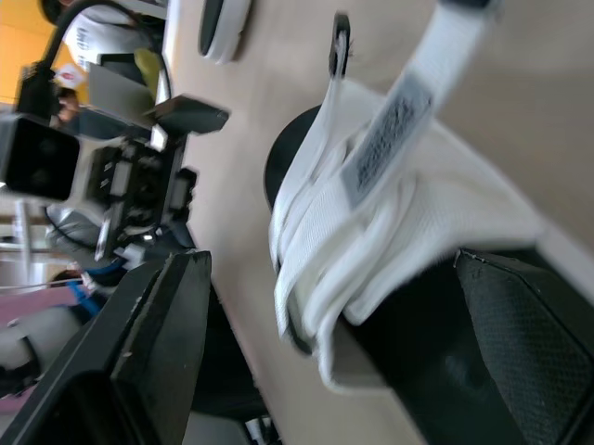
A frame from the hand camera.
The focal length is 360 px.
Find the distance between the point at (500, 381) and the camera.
79 mm
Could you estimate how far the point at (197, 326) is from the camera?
86 mm
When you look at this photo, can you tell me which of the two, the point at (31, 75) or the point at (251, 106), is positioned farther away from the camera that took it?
the point at (251, 106)
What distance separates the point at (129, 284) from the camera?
73 mm
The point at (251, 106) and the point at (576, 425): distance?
342 mm
